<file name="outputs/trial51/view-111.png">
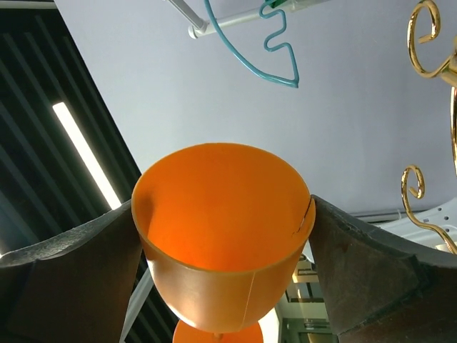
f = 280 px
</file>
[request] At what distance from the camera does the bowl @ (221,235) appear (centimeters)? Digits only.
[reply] 17.8
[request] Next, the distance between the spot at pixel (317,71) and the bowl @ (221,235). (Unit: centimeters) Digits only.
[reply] 55.7
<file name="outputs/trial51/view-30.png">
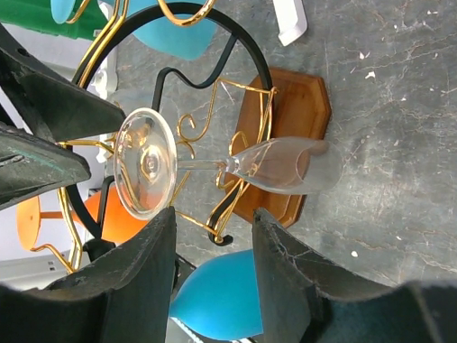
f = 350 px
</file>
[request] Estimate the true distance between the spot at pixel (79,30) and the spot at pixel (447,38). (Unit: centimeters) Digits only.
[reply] 51.1
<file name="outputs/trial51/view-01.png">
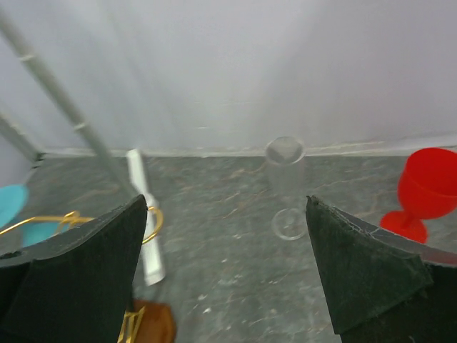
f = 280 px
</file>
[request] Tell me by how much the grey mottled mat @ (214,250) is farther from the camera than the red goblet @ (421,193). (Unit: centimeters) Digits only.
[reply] 17.6
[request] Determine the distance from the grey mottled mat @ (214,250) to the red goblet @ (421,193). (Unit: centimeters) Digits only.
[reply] 35.2
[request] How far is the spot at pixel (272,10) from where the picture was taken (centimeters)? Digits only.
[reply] 42.5
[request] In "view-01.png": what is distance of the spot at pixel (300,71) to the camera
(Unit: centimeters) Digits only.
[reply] 49.5
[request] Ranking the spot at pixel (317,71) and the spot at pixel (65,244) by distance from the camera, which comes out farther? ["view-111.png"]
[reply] spot at pixel (317,71)
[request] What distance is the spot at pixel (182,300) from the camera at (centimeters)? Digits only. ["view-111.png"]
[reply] 12.0
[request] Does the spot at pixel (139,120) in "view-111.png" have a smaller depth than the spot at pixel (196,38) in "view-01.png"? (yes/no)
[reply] No.
